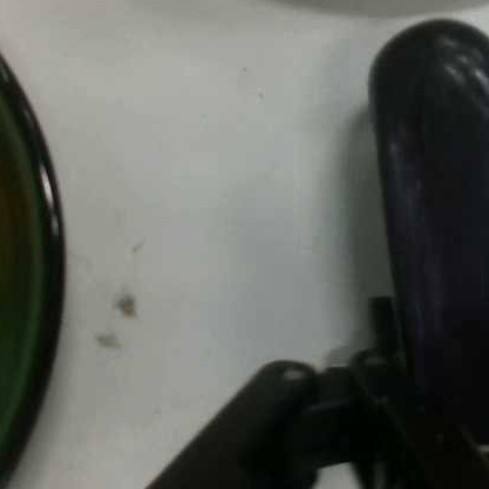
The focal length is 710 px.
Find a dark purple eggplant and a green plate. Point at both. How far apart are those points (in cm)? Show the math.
Dark purple eggplant: pixel (449, 221), depth: about 18.1 cm
Green plate: pixel (11, 278), depth: about 21.4 cm
Offset across the image: about 12.8 cm
Depth offset = 21.4 - 18.1 = 3.3 cm
Distance = sqrt(offset across the image^2 + depth offset^2) = sqrt(12.8^2 + 3.3^2) = 13.2 cm
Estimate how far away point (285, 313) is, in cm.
22.2
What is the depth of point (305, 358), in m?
0.218
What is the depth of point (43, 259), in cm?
21.1
